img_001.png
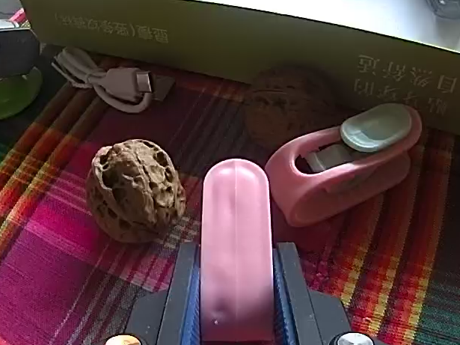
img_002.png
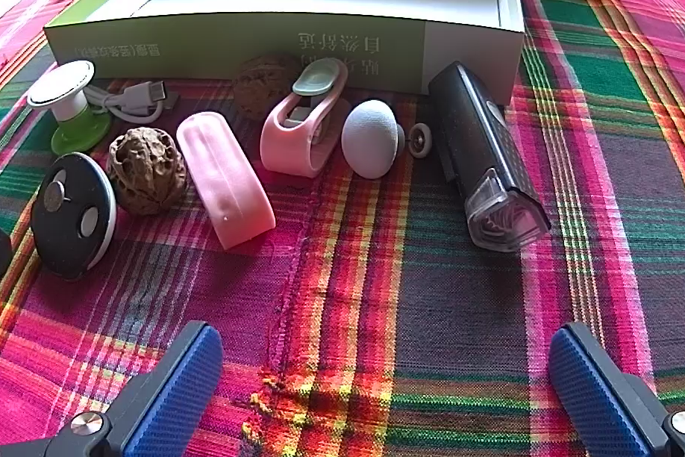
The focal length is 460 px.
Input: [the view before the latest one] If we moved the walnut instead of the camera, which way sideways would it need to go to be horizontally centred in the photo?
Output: right
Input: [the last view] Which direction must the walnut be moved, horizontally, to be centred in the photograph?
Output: right
